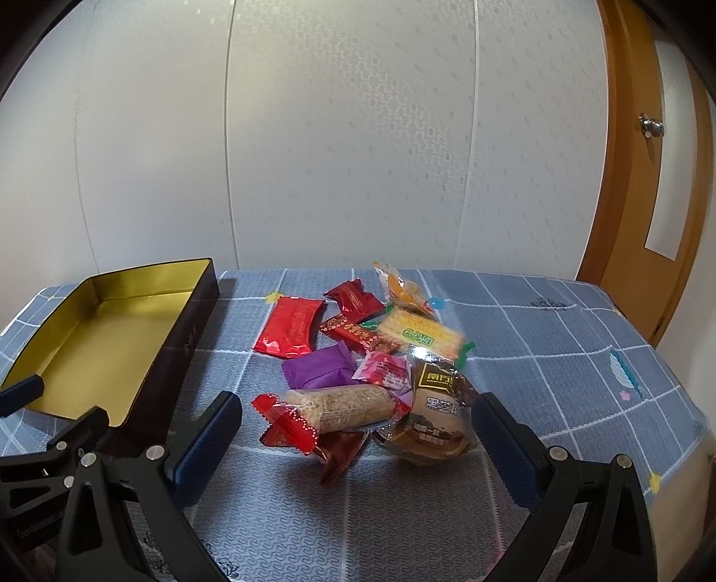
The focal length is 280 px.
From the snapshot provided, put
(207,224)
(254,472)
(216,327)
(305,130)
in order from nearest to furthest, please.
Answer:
(254,472), (216,327), (305,130), (207,224)

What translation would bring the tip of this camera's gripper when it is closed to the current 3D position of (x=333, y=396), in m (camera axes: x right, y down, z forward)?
(-0.014, 0.014, 0.032)

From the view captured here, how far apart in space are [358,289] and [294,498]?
0.26 meters

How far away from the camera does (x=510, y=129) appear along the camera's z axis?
339mm

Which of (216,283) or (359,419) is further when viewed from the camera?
(216,283)

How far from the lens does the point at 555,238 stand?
45.6cm

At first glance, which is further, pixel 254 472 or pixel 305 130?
pixel 305 130

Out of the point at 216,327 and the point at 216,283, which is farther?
the point at 216,283

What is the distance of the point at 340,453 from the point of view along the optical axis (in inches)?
6.37

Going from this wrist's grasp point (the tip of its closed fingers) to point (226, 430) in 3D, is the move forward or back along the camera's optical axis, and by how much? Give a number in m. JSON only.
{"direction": "back", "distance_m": 0.043}

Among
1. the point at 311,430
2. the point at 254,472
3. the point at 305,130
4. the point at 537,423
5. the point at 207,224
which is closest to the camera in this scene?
the point at 311,430

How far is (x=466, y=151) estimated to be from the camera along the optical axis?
368 millimetres

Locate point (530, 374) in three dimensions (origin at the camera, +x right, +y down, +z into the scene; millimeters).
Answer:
(190, 66, 249)

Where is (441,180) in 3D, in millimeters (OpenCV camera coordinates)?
(140, -217, 398)

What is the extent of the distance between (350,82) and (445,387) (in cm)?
42.2

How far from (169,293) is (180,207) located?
6.36 inches

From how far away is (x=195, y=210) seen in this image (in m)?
0.40

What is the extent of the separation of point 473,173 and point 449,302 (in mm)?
237

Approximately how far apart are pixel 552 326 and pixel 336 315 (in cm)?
30.4

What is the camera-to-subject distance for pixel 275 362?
0.849ft

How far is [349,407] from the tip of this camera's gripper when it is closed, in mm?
43

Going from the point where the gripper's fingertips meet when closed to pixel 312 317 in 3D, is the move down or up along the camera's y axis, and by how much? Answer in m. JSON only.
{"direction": "up", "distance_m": 0.032}

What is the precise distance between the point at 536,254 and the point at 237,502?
0.62 metres

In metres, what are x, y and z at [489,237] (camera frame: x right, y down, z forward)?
(0.249, -0.141, 0.455)

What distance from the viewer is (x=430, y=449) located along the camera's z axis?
161 mm

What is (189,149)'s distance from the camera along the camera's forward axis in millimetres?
336

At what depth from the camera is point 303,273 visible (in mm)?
411
